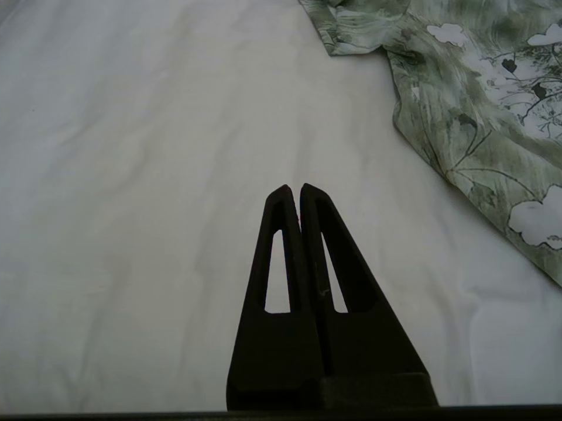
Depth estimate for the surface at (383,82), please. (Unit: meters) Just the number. 0.340
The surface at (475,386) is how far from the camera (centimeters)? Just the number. 23.2
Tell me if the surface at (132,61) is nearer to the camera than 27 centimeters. No
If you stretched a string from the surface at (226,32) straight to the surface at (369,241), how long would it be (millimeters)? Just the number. 237
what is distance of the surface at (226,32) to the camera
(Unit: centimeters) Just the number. 35.8
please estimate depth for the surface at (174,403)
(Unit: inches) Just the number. 8.7
